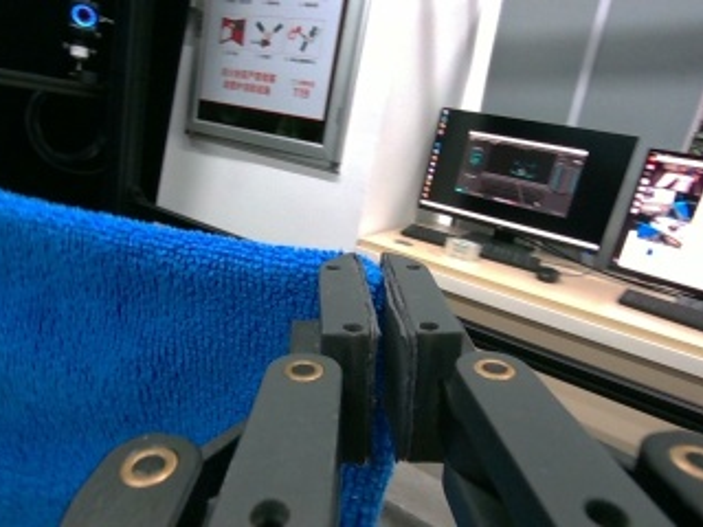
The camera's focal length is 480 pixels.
The range from the camera to the point at (548, 45) is one hundred sixty-nine centimetres.
Ranking the point at (625, 189) and the point at (611, 383) by depth, the farther comes out as the point at (625, 189).
The depth of the point at (589, 233) is one hundred fifty centimetres.
The picture puts the point at (150, 411) at a depth of twelve centimetres.
The estimated depth of the point at (102, 301) from the camera is thirteen centimetres.
In camera coordinates, the point at (607, 310) has a depth of one hundred twenty-one centimetres.
